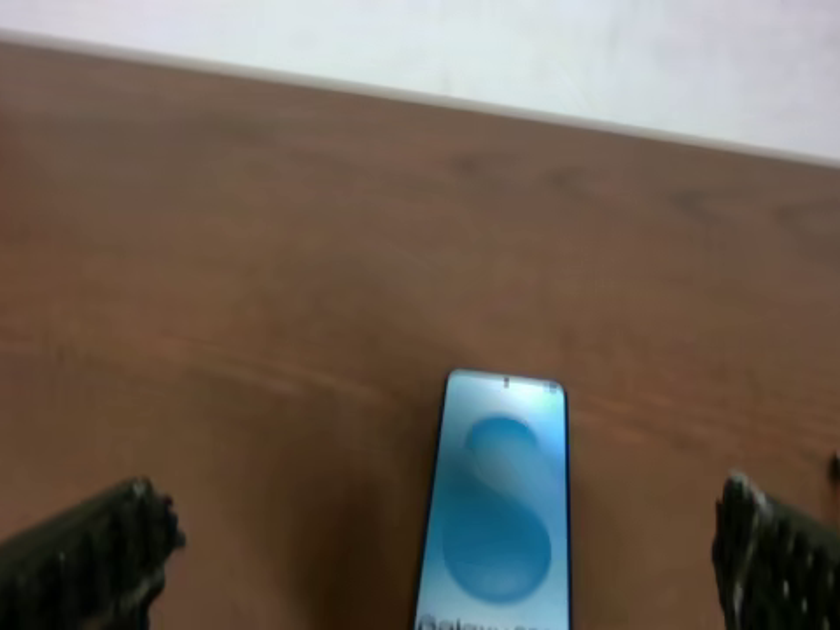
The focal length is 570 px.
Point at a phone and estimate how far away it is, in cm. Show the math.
Pixel: (497, 524)
Opposite edges: (431, 499), (567, 499)
Apparent size = 567 − 431 = 136 px
Physical size ≈ 7.3 cm
Depth = focal length × physical size ÷ apparent size = 570 × 7.3 ÷ 136 = 30.6 cm
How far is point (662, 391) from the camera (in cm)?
36.5
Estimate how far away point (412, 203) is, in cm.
45.8
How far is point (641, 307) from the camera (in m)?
0.41
